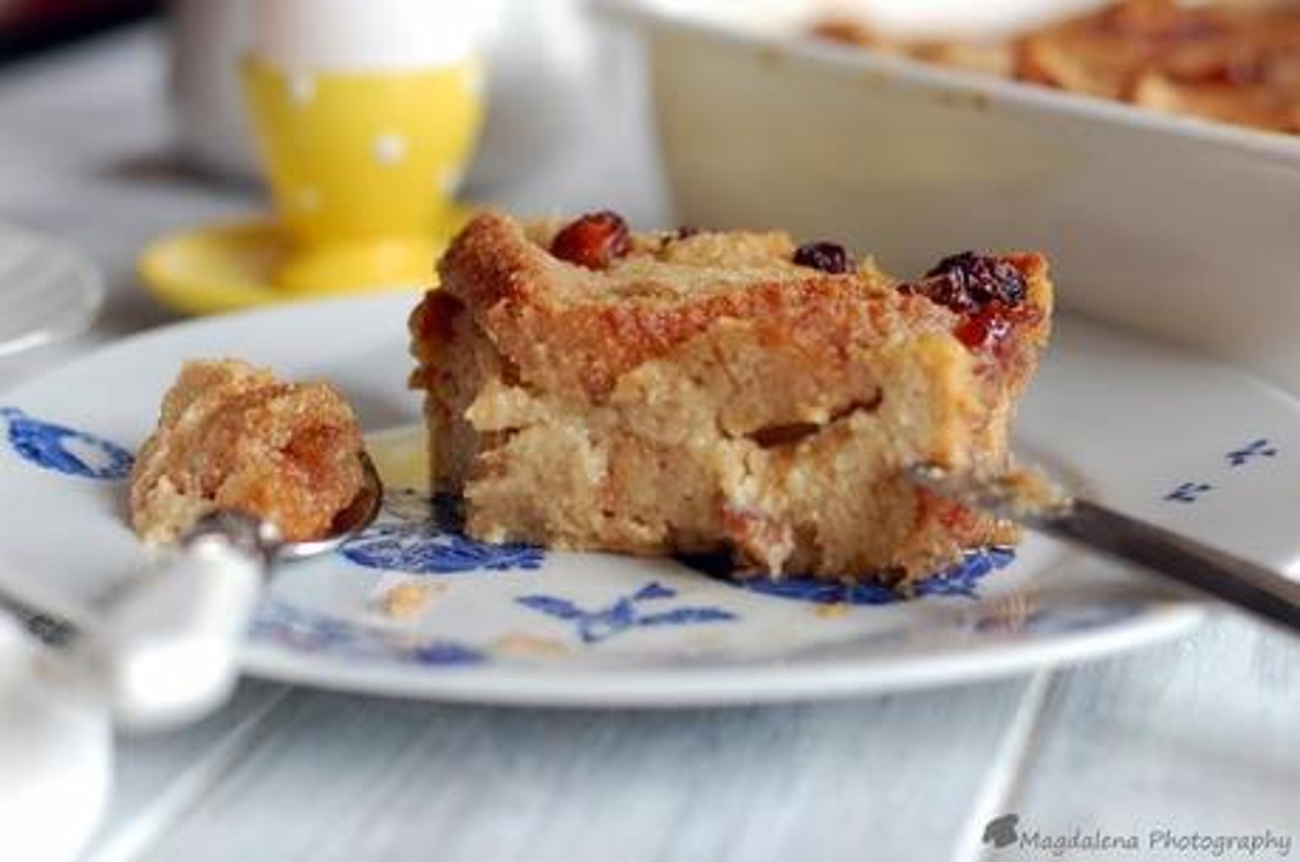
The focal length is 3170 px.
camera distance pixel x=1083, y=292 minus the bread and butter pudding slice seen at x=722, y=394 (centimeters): 11.8
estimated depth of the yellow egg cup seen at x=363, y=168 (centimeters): 70.4
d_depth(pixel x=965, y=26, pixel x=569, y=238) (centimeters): 24.3
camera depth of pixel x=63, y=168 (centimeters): 85.2
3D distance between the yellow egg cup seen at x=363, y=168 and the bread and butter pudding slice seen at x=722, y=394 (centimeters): 22.3
